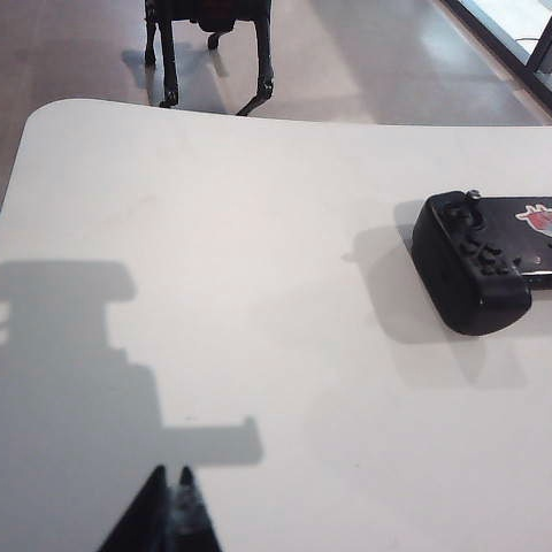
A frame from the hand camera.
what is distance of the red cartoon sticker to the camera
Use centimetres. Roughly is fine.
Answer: About 38 cm
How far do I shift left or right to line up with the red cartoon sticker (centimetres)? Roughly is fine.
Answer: Right by 25 cm
